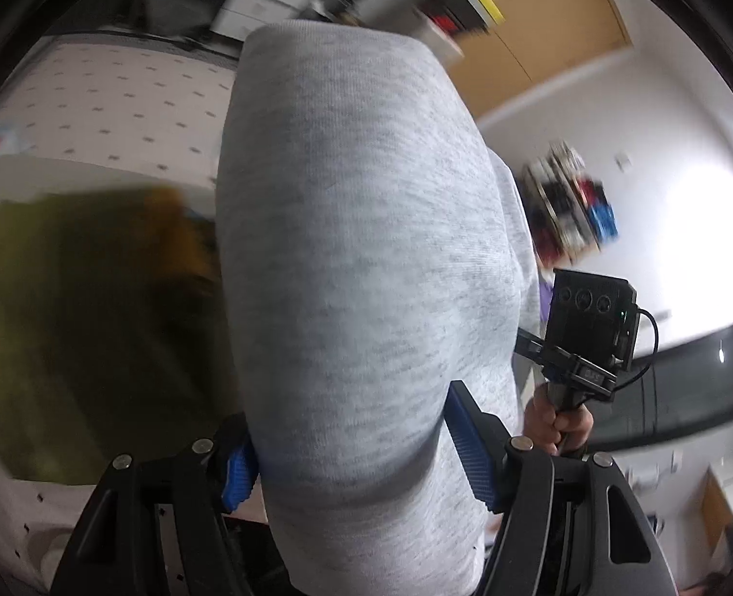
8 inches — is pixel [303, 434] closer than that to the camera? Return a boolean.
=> true
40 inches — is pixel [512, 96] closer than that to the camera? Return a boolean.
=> false
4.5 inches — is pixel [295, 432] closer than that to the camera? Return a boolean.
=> true
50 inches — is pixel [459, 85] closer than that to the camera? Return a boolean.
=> false
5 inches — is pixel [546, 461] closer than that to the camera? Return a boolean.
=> true
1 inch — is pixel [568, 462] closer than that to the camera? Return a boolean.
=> false
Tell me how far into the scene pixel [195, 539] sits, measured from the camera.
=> 1.7 inches, roughly.
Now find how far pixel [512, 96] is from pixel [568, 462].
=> My estimate is 98.2 inches.
